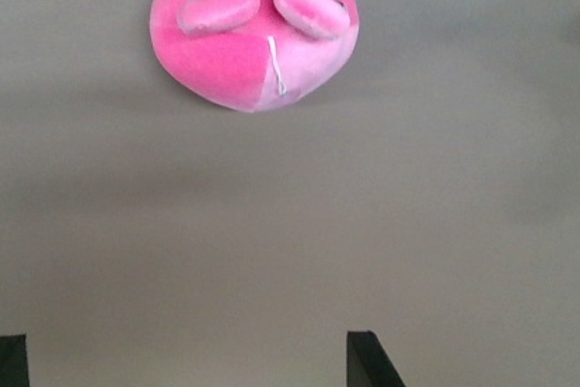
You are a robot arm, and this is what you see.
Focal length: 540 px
**Question:** Which way must you shift to be aligned with the pink toy at (255,23): left or right? Reply in plain English.
**Answer:** The pink toy at (255,23) is positioned to the gripper's right.

**Question:** Would the pink toy at (255,23) remain out ahead of the end effector after it moves 60 cm forward? Write 1 for yes and 0 for no.
**Answer:** 0

**Question:** Where is the pink toy at (255,23) vertically relative to where my hand is pointing, in the wrist camera image? No need to be exact. Reply in plain English.
**Answer:** In the end effector's frame, the pink toy at (255,23)'s up/down displacement from the approach line is 12 cm up.

